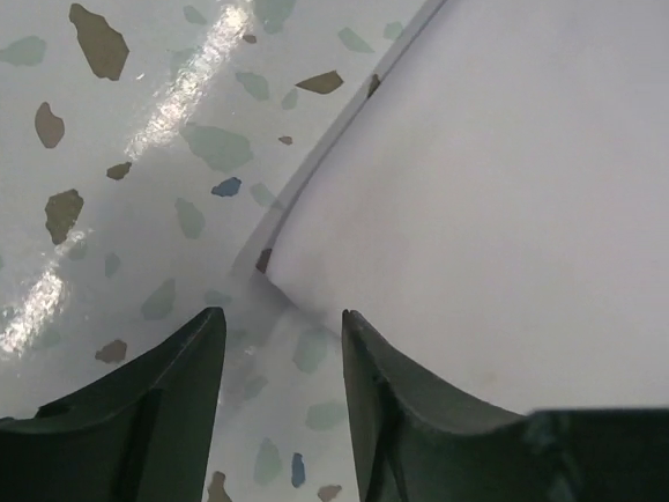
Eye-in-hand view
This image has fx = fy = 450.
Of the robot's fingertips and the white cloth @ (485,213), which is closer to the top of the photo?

the white cloth @ (485,213)

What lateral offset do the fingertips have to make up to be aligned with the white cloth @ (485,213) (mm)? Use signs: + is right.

+90

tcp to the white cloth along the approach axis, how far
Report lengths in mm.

64

